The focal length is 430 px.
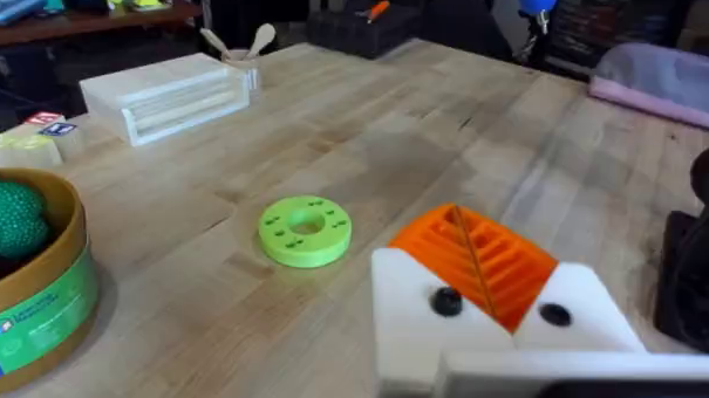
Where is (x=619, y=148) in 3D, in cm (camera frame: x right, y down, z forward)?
(40.4, -7.8, 65.6)

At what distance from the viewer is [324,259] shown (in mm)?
396

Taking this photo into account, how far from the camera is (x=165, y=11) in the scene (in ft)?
4.696

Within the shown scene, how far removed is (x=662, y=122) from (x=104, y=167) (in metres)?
0.873

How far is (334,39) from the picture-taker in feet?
2.987

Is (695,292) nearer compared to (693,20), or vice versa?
(695,292)

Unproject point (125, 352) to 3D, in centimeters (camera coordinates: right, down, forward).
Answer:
(-16.9, 11.4, 31.3)

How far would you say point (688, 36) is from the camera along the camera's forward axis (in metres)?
1.557

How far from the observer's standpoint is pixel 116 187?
47.4 centimetres

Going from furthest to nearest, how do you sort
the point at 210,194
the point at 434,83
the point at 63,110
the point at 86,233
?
the point at 63,110, the point at 434,83, the point at 210,194, the point at 86,233

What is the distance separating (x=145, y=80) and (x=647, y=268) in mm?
646

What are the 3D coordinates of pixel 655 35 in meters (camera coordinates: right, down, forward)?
(1.116, -0.606, 1.596)

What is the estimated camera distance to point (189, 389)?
0.294 meters

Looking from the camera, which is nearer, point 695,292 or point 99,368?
point 99,368

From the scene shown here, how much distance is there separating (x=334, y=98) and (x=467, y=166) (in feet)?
0.876

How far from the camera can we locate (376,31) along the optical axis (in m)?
0.870

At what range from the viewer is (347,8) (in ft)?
3.072

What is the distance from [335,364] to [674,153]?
62.8 cm

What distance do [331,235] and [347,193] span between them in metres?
0.104

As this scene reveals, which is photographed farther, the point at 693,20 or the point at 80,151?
the point at 693,20

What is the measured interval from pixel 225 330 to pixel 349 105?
1.508ft

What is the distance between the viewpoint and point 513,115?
727mm

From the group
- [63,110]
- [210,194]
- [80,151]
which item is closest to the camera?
[210,194]
